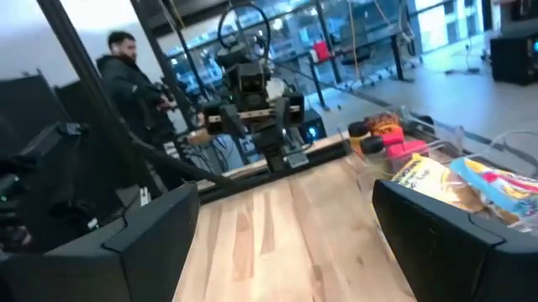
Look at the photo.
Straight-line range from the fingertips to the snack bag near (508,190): 32.1 cm.
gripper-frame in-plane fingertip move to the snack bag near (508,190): Right by 25.7 cm, down by 9.2 cm.
